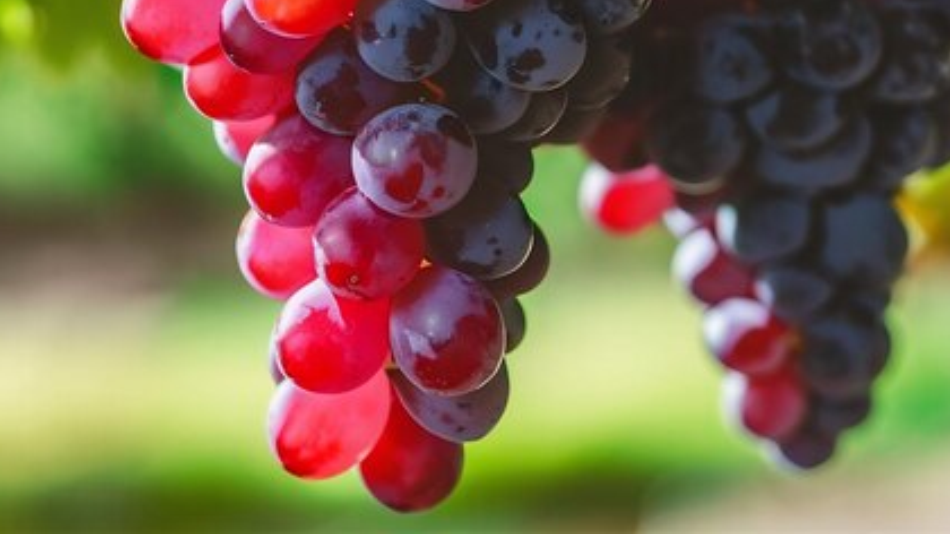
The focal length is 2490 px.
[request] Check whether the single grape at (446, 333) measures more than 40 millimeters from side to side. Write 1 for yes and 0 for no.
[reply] 0
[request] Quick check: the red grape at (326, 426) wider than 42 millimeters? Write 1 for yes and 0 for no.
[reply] 0
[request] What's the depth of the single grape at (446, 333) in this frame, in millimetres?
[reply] approximately 413 millimeters
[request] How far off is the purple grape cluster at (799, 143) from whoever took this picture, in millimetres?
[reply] approximately 516 millimeters
